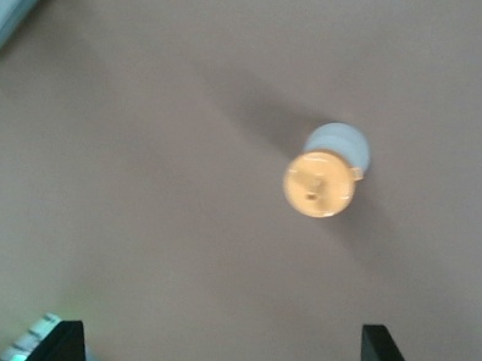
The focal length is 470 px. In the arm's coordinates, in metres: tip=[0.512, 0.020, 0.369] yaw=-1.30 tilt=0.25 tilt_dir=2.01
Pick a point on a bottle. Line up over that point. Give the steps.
Bottle: at (327, 178)
Where the gripper would land: (309, 195)
Gap right in the image ≈ 0.013 m
Gap up in the image ≈ 0.014 m
Image right, in the arm's axes = (cos(yaw), sin(yaw)) = (cos(-1.30), sin(-1.30)) = (0.267, -0.964)
Image up, in the arm's axes = (-sin(yaw), cos(yaw)) = (0.964, 0.267)
Move = gap right × image right + gap up × image up = 0.013 × (0.267, -0.964) + 0.014 × (0.964, 0.267) = (0.017, -0.009) m
Target = tip + move = (0.512, 0.020) + (0.017, -0.009) = (0.529, 0.011) m
Distance to move = √(0.017² + (-0.009)²) = 0.019 m
Lined up before the move (within 0.02 m)? 0.019 < 0.02, so yes
